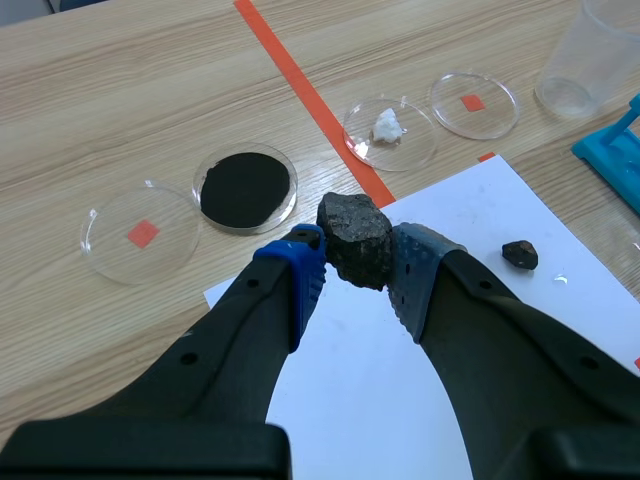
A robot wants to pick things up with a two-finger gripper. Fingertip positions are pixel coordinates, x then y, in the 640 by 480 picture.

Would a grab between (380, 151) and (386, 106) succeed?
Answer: Yes

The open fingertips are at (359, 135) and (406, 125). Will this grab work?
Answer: Yes

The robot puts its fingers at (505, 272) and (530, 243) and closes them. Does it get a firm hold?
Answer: Yes

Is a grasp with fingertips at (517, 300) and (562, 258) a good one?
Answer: No

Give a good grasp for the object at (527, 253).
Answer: [[495, 230], [541, 288]]

